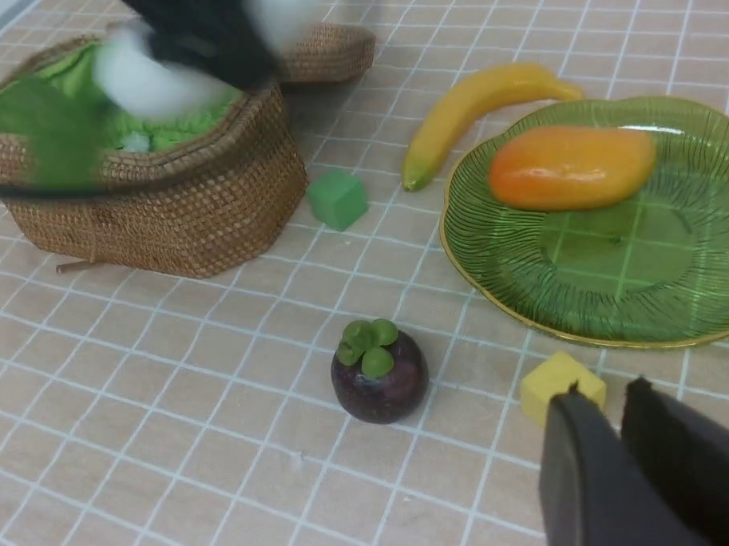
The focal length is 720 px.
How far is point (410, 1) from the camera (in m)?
0.851
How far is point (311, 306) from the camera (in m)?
0.563
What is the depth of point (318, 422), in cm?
49.1
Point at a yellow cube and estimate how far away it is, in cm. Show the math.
Location: (560, 377)
Endpoints: (519, 399), (597, 375)
Apparent size = √((597 − 519)² + (399 − 375)²) = 82 px
Actual size ≈ 4.8 cm
Distance = focal length × actual size ÷ apparent size = 720 × 4.8 ÷ 82 = 42.1 cm
